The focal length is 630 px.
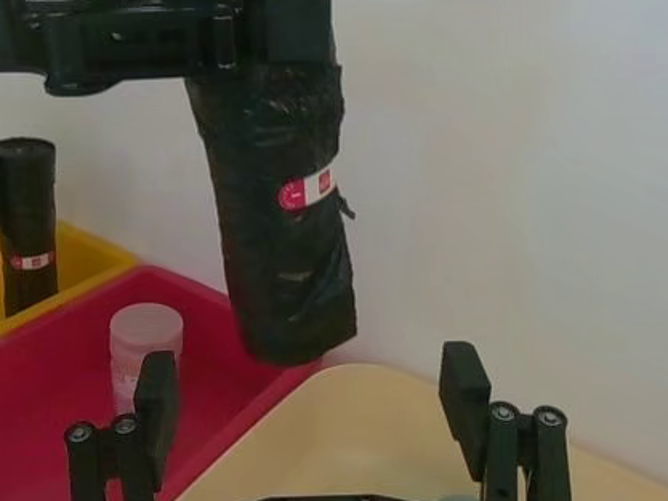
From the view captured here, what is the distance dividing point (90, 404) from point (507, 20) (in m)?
0.379

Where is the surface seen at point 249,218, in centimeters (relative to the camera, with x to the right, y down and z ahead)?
(-2.8, -1.1, 20.8)

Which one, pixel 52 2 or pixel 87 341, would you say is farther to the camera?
pixel 87 341

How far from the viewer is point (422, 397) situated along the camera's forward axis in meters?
0.427

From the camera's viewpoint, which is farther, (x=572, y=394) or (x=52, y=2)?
(x=572, y=394)

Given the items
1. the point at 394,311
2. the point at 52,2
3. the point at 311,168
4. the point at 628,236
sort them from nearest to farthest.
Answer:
the point at 52,2 < the point at 311,168 < the point at 628,236 < the point at 394,311

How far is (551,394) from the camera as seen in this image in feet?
1.335

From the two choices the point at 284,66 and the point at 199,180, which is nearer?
the point at 284,66

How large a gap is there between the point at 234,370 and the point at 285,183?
324mm

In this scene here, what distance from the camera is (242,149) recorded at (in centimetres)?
19.3

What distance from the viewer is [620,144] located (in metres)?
0.342

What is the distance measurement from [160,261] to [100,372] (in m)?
0.102

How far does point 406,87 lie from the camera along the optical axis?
15.02 inches

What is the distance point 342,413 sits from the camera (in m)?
0.437

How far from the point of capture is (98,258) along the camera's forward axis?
0.534 meters

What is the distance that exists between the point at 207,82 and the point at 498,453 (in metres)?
0.124

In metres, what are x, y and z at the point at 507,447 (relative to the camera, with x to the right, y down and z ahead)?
(0.038, 0.044, 0.144)

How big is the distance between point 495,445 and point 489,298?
0.267 m

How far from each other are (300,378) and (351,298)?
0.204 meters

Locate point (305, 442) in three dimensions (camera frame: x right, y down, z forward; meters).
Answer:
(-0.020, 0.128, 0.424)

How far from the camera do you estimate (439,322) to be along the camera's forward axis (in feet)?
1.397

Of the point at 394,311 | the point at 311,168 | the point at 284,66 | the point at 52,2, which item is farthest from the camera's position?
the point at 394,311

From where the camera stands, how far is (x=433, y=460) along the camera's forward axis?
435 millimetres
